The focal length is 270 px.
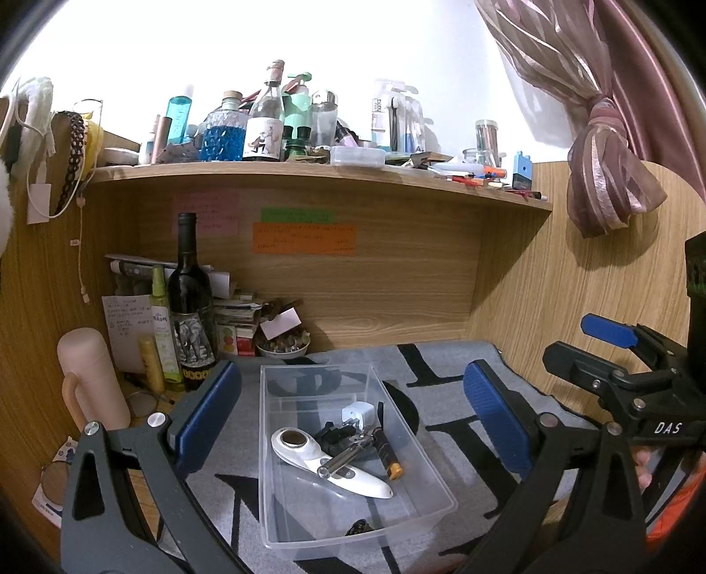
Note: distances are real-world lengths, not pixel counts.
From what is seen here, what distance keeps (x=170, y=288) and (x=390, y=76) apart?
603mm

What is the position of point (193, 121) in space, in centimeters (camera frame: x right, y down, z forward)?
(-32.7, -33.7, 40.9)

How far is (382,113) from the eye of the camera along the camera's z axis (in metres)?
0.445

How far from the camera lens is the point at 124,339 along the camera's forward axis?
0.330 metres

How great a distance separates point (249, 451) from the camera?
27.7 cm

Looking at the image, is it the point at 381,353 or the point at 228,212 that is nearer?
the point at 228,212

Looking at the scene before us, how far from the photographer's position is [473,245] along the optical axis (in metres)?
0.609

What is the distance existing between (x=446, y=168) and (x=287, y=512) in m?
0.503

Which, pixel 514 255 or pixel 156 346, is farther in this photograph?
pixel 514 255

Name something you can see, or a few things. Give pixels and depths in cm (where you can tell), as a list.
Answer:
- desk mat [441, 388]: 44.9 cm
- clear bin [317, 525]

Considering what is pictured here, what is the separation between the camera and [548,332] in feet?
1.319

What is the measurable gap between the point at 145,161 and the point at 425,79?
60.3 cm

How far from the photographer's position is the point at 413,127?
1.547 feet

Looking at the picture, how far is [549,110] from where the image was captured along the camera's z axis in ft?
1.227

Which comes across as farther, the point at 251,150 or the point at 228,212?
the point at 228,212

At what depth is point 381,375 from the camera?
483 millimetres

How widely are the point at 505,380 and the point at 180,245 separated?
0.609m

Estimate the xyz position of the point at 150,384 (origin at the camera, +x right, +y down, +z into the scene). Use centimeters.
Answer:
(-34.7, 16.8, 34.7)
